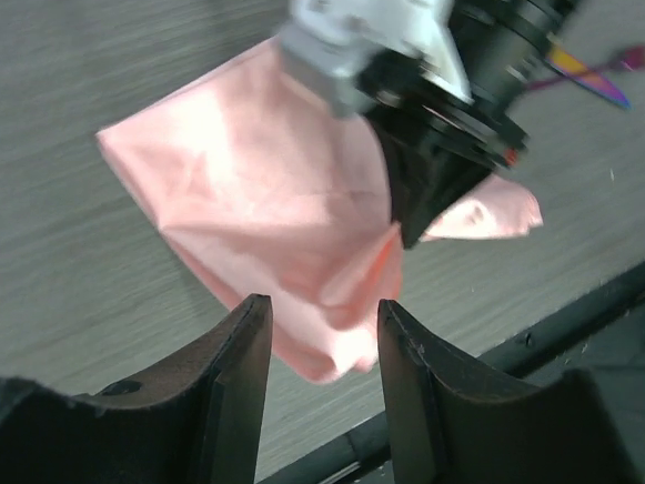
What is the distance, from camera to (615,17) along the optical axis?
42.0 centimetres

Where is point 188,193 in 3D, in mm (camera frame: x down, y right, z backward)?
(-34, -94, -307)

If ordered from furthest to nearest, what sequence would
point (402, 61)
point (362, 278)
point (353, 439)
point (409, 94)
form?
point (353, 439) > point (362, 278) > point (409, 94) > point (402, 61)

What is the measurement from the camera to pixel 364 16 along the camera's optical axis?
0.159 metres

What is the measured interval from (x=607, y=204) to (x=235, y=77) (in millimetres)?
371

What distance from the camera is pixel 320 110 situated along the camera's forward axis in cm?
33.4

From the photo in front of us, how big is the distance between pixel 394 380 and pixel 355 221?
0.778 feet

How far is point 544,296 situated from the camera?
403 millimetres

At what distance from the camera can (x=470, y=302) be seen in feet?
1.241

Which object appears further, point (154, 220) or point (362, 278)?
point (154, 220)

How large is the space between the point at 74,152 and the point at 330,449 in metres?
0.286

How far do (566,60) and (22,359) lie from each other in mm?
501

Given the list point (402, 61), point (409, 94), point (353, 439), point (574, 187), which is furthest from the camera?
point (574, 187)

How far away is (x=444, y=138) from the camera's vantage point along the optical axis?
20.7cm

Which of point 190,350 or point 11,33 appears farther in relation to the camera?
point 11,33

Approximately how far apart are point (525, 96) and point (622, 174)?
13.9 cm

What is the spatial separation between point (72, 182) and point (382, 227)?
0.222 meters

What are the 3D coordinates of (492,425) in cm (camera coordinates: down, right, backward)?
(2.0, 1.9, -4.7)

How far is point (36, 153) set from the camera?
0.280 meters

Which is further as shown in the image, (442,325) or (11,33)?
(442,325)

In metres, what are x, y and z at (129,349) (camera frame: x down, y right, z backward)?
(0.073, -0.132, -0.298)

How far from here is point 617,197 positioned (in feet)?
1.400

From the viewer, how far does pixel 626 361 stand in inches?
16.96
